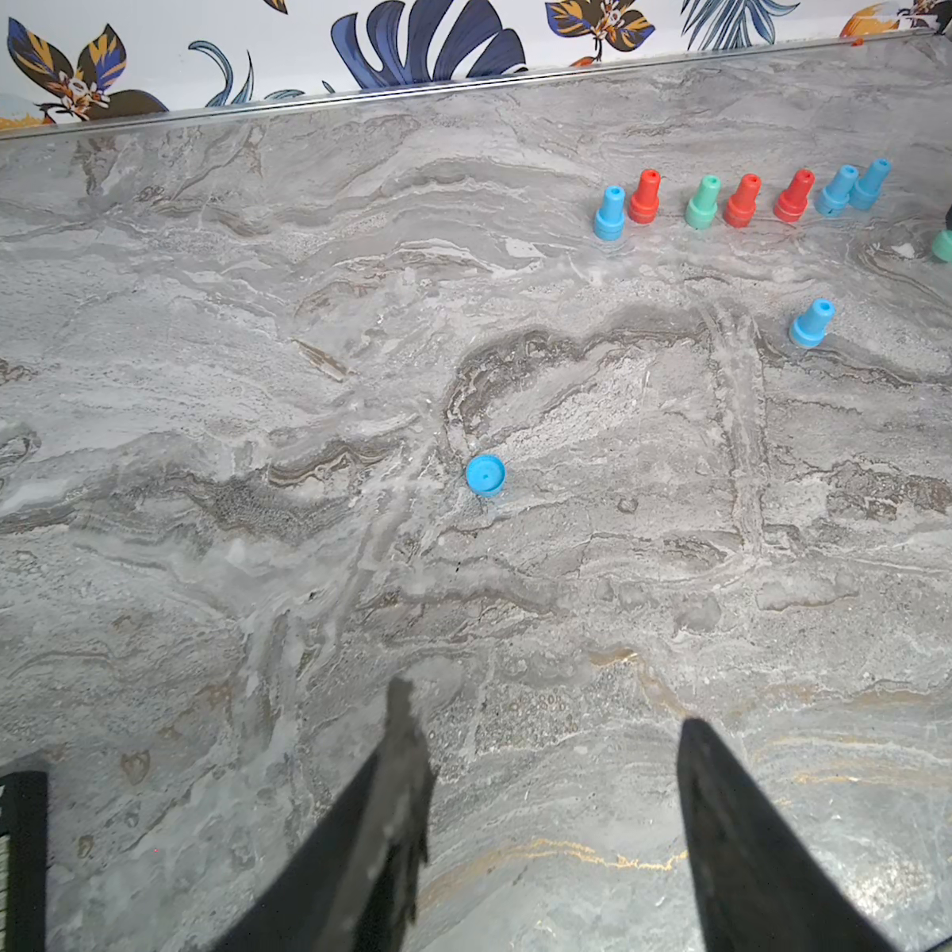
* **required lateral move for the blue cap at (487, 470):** left
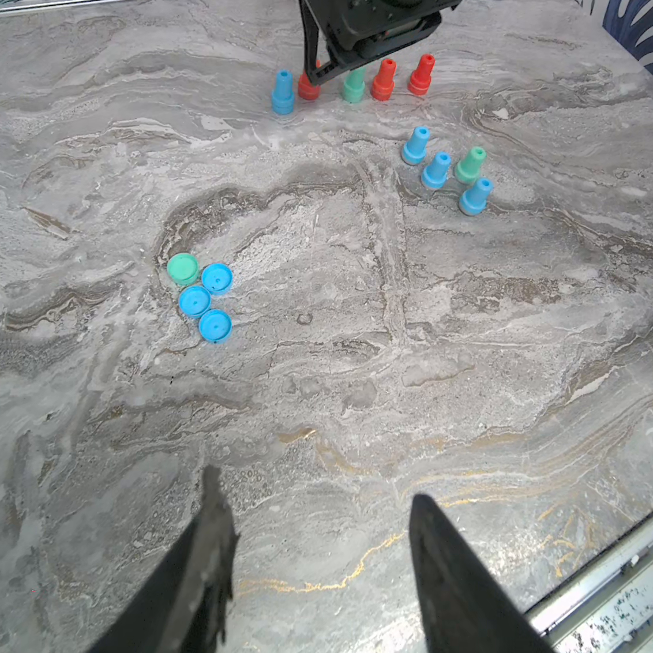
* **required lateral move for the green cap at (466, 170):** right
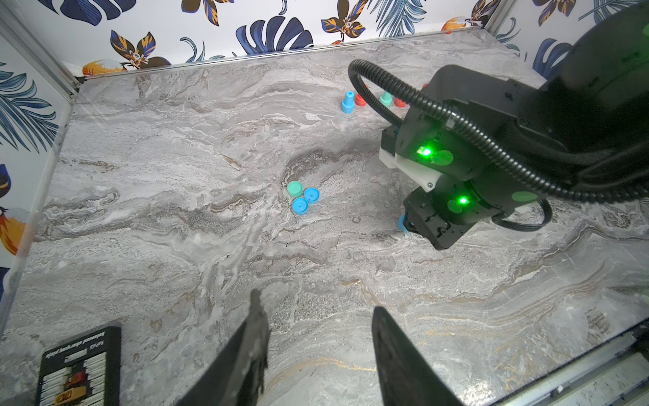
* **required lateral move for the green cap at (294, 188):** left
